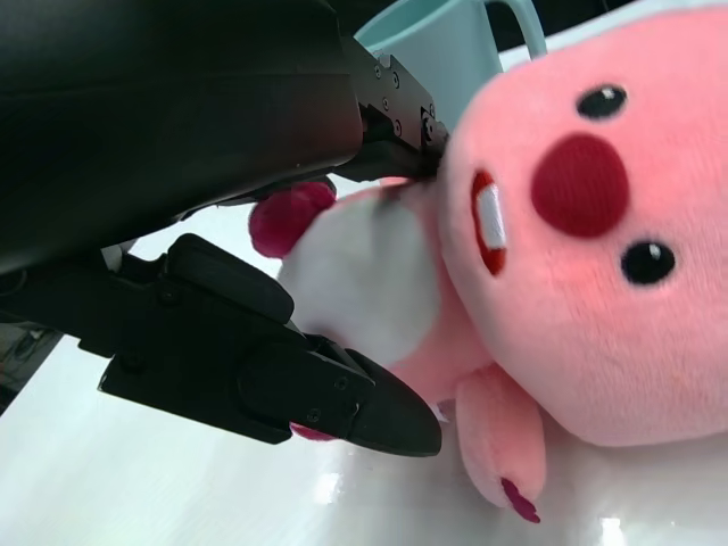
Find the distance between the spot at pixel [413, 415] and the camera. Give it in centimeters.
about 11.2 cm
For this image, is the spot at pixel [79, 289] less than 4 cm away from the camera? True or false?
false
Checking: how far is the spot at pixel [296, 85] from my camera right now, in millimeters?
about 75 mm
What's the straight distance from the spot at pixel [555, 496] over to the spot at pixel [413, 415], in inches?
about 2.9 in
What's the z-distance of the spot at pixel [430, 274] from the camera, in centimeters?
about 12.6 cm
